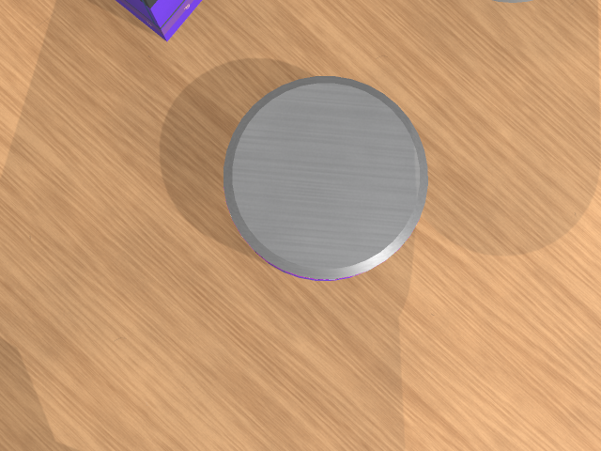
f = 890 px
camera to point column 250, row 446 distance pls
I need it in centimeters. Answer in JSON.
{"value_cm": 39.1}

camera to the can at column 325, row 178 distance pls
I need it in centimeters. Answer in JSON.
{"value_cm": 36.6}

camera to point column 325, row 85 distance pls
I need it in centimeters. Answer in JSON.
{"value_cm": 36.9}

camera to point column 308, row 138 distance pls
I need it in centimeters. Answer in JSON.
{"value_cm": 36.7}

